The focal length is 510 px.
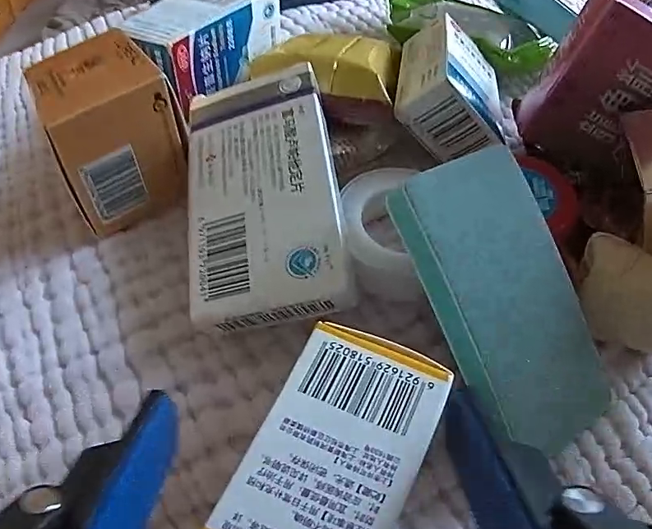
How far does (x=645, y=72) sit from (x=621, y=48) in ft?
0.047

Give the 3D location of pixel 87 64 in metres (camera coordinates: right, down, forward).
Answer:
(-0.096, -0.083, 0.179)

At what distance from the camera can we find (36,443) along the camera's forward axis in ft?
0.466

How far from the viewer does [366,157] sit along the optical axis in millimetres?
205

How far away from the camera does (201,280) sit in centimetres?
16.4

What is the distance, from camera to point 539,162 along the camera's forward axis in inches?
7.10

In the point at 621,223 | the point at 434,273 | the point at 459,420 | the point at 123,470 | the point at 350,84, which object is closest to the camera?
the point at 123,470

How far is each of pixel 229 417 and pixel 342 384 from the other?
0.062 m

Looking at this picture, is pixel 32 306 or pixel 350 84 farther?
pixel 350 84

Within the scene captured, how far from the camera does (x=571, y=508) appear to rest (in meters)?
0.075

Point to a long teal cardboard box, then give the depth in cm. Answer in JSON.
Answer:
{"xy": [493, 287], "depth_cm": 14.2}

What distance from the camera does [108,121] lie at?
0.165 m

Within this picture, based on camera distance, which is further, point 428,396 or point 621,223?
point 621,223

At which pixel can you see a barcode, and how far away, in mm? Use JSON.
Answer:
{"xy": [361, 389], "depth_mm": 106}

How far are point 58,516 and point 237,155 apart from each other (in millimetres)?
144

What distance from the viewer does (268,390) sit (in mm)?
160

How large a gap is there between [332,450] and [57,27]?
3.907 ft

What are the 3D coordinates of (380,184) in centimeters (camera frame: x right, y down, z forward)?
(2.1, -3.1, 19.5)

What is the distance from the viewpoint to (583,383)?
0.146 metres
